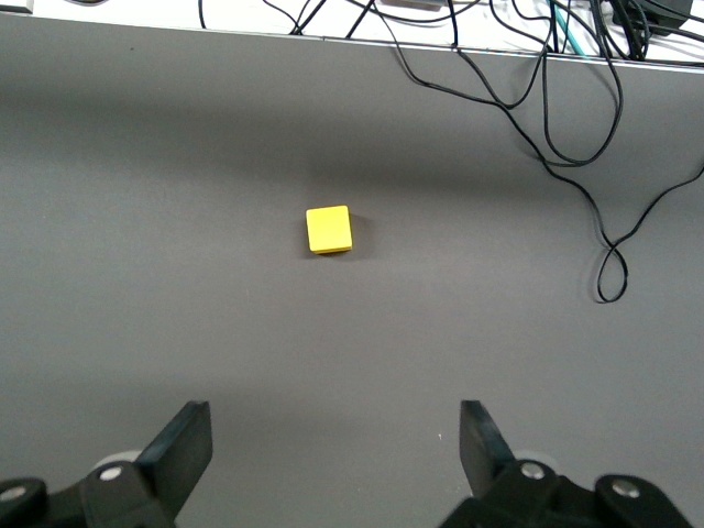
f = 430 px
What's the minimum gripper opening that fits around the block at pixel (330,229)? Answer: 0.054m
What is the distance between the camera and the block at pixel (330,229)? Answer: 0.508m
